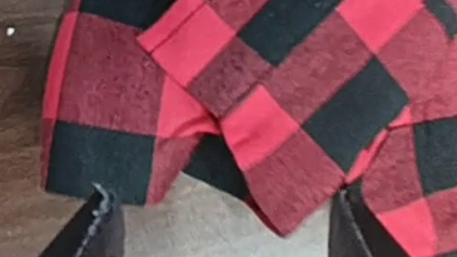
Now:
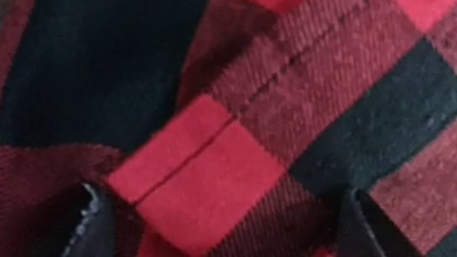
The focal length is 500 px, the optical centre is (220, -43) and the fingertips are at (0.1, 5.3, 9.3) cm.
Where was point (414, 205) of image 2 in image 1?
[319, 64]
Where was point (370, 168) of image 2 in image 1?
[285, 34]
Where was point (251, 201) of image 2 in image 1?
[216, 49]
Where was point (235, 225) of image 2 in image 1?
[206, 63]
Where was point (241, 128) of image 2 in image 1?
[209, 8]
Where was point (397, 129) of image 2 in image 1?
[298, 11]
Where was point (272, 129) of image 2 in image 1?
[226, 11]
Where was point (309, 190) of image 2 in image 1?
[249, 45]
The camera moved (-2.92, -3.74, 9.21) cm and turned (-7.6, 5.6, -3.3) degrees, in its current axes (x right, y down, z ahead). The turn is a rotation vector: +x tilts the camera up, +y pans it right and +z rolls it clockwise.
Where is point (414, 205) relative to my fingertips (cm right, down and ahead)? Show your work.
Match in image 1: (319, 64)
Lens distortion: too large to triangulate
Depth ≈ 8.9 cm
Right of the camera ≈ 4.0 cm
Down from the camera ≈ 5.1 cm
From the fingertips = (right, down, depth) - fingertips = (4.0, 5.1, 8.9) - (0.1, 5.3, 9.3) = (3.9, -0.2, -0.4) cm
Between the fingers? maybe
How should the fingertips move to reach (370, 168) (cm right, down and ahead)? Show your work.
Match in image 1: (285, 34)
Lens distortion: too large to triangulate
Depth ≈ 8.8 cm
Right of the camera ≈ 2.9 cm
Down from the camera ≈ 4.1 cm
From the fingertips = (right, down, depth) - fingertips = (2.9, 4.1, 8.8) - (0.1, 5.3, 9.3) = (2.8, -1.2, -0.5) cm
Between the fingers? maybe
